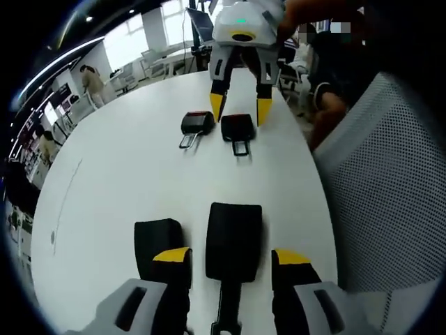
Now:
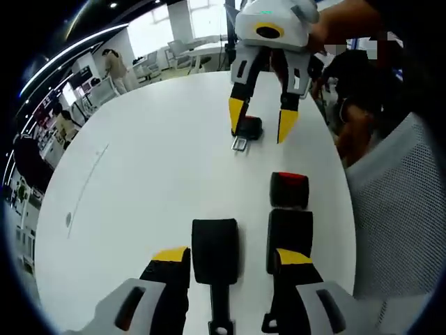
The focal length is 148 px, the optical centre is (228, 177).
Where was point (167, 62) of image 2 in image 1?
[143, 72]
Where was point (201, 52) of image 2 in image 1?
[174, 59]
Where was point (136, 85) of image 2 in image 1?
[114, 97]
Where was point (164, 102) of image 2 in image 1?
[129, 112]
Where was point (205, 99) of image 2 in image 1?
[165, 104]
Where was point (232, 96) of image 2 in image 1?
moved
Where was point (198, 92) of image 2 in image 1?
[161, 98]
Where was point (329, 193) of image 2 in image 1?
[297, 184]
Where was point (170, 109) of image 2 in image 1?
[133, 118]
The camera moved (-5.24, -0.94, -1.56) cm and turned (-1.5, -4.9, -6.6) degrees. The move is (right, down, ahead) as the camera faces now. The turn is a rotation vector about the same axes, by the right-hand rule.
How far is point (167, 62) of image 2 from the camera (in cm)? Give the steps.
Match in image 1: (143, 72)
Lens distortion: too large to triangulate
Depth: about 279.1 cm
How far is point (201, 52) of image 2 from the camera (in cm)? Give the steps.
Match in image 1: (174, 59)
Lens distortion: too large to triangulate
Depth: about 135.8 cm
